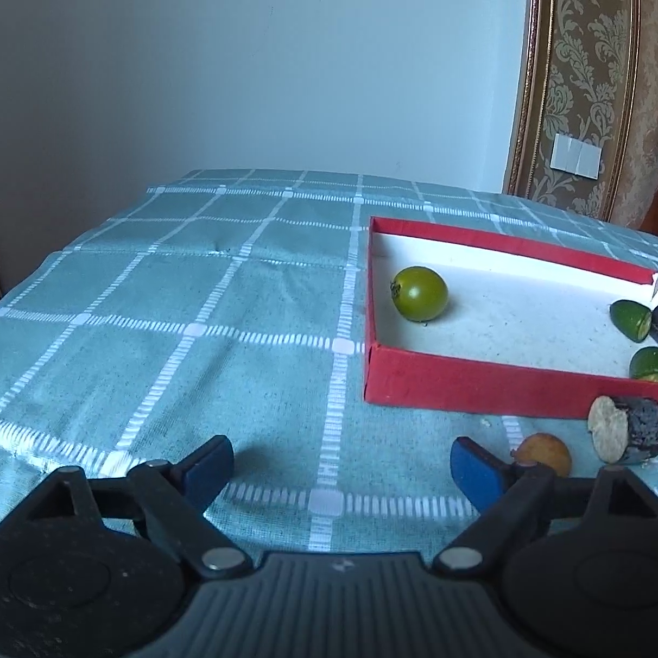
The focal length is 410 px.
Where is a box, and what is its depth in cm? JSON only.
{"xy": [524, 339], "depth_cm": 25.0}
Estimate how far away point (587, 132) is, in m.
0.77
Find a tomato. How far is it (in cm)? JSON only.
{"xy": [419, 292], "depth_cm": 23.7}
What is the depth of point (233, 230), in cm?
37.4
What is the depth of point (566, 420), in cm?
19.1
